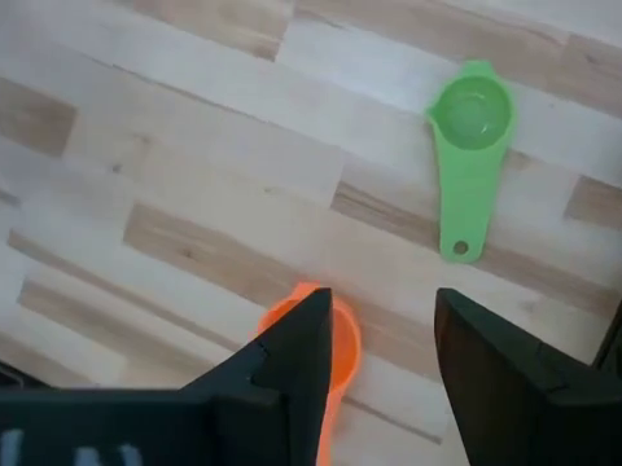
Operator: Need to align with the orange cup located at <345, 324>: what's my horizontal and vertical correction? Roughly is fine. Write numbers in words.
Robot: ten millimetres to the left / one hundred two millimetres down
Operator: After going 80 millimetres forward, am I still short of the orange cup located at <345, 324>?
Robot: yes
